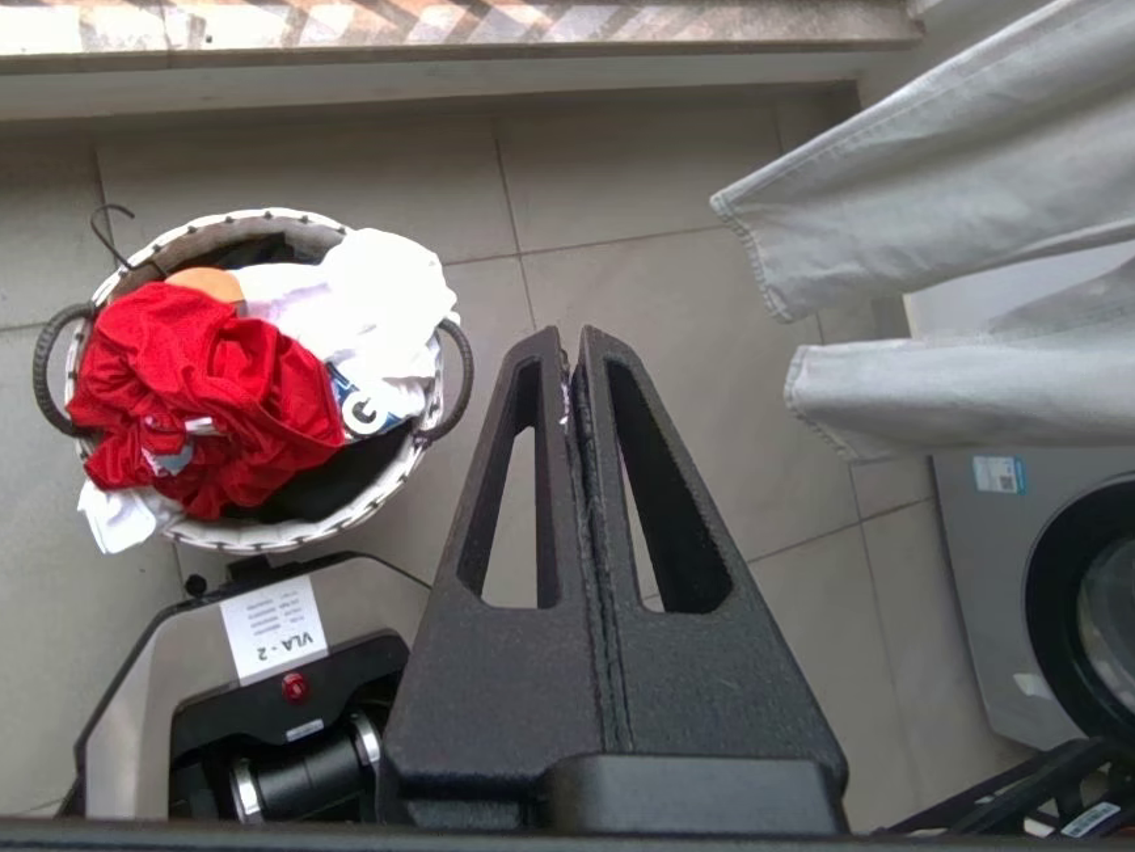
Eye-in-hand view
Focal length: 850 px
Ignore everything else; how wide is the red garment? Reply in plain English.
Maybe 25.3 cm.
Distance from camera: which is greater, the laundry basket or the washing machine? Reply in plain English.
The washing machine.
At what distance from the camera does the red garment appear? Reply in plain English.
The red garment sits about 77.7 cm away.
